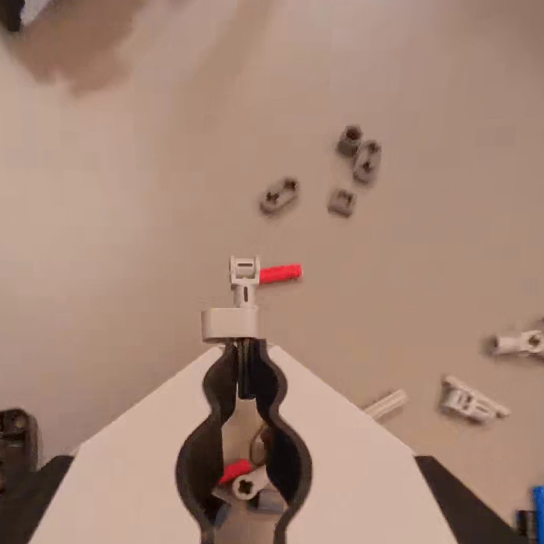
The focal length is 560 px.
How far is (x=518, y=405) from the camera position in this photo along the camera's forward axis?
18.9cm

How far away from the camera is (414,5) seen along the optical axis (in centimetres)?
24.3

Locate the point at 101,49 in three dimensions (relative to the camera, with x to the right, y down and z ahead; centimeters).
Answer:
(-6.0, -7.3, 21.6)

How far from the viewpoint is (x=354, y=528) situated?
75 millimetres

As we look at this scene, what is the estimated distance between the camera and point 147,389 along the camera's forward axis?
0.173 metres

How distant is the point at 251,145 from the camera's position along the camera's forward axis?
8.32 inches

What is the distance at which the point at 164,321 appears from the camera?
0.598 ft

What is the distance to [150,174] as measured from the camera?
20.1cm

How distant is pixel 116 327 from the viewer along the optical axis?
0.179m

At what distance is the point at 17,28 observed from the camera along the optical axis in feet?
0.683
